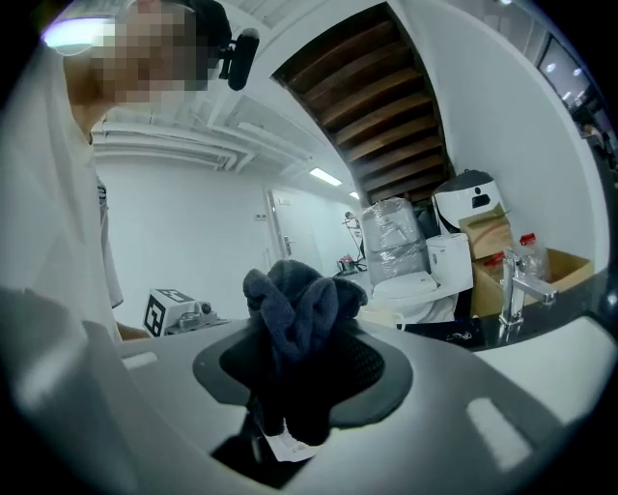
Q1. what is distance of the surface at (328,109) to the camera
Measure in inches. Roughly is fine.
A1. The surface at (328,109) sits 48 inches from the camera.

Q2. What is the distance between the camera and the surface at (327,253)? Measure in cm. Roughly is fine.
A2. The surface at (327,253) sits 327 centimeters from the camera.

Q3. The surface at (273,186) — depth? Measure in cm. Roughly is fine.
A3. The estimated depth of the surface at (273,186) from the camera is 249 centimeters.

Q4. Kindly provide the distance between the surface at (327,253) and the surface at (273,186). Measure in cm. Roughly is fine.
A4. The distance from the surface at (327,253) to the surface at (273,186) is 183 centimeters.

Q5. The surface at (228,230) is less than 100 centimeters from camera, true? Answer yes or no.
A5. No

